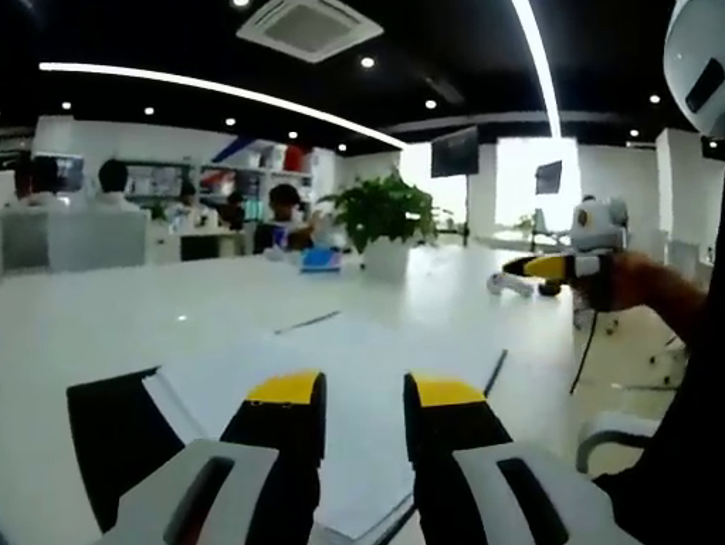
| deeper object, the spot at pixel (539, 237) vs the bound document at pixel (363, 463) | The spot at pixel (539, 237) |
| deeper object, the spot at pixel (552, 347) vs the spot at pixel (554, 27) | The spot at pixel (554, 27) |
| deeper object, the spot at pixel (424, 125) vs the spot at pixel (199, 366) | The spot at pixel (424, 125) |
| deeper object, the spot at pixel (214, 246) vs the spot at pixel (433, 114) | The spot at pixel (433, 114) |
